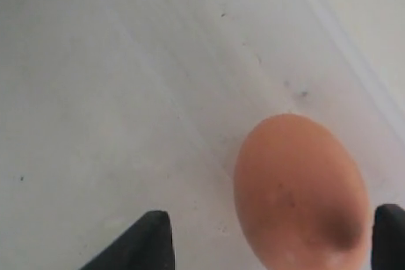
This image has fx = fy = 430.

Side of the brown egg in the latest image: right.
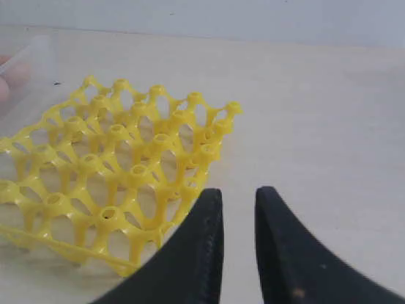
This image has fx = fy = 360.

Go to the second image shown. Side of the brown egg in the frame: left.
